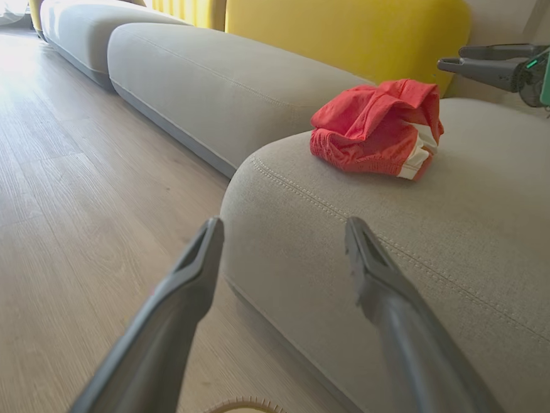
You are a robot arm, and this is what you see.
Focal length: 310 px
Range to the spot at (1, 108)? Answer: Around 52.8 inches.
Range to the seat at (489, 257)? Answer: Around 11.9 inches.
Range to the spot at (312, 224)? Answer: Around 15.0 inches.
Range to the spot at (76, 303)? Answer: Around 23.9 inches.
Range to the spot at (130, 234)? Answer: Around 31.1 inches.
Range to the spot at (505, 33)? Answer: Around 41.5 inches.
